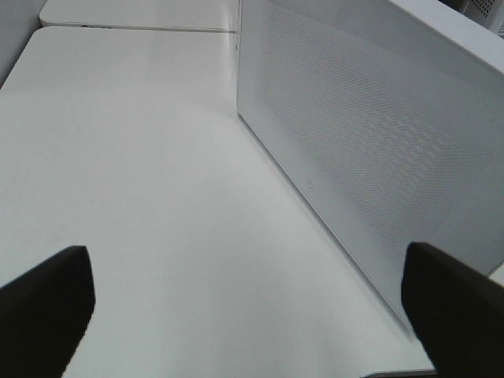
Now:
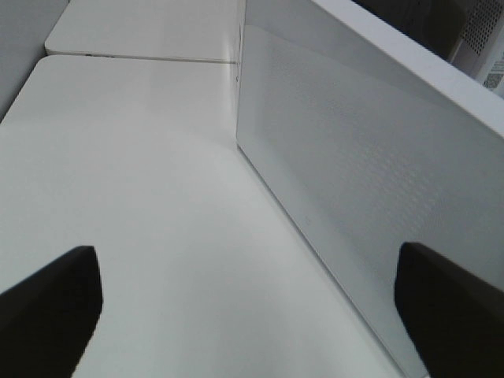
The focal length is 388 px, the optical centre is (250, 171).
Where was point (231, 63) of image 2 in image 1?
[230, 32]
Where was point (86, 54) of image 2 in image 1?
[81, 25]
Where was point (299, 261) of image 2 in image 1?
[302, 223]
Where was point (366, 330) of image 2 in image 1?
[369, 287]
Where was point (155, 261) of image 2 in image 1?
[158, 225]
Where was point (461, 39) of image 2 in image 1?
[468, 1]
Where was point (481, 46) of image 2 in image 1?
[488, 8]
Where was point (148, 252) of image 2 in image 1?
[151, 216]
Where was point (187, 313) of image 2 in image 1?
[191, 274]
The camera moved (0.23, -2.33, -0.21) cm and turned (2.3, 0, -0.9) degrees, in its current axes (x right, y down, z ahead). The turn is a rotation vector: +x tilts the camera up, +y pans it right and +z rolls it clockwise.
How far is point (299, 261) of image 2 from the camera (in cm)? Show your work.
Same point in image 1: (302, 223)
Lens distortion: small
Without the rotation = (302, 223) rotated by (-2.3, 0, 0.9) degrees = (301, 240)
Shift in y = 240 − 261 = -21 px
Pixels from centre = 240 − 171 = 69 px
Depth = (focal length × move down − pixels from centre × move ahead) ÷ shift = (388 × (-2.33) − 69 × (-0.21)) ÷ (-21) = (-904.04 − (-14.49)) ÷ (-21) = -889.55 ÷ (-21) = 42.4 cm
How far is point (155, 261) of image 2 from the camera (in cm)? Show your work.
Same point in image 1: (158, 225)
Lens distortion: small
Without the rotation = (158, 225) rotated by (-2.3, 0, 0.9) degrees = (156, 240)
Shift in y = 240 − 261 = -21 px
Pixels from centre = 240 − 171 = 69 px
Depth = (focal length × move down − pixels from centre × move ahead) ÷ shift = (388 × (-2.33) − 69 × (-0.21)) ÷ (-21) = (-904.04 − (-14.49)) ÷ (-21) = -889.55 ÷ (-21) = 42.4 cm
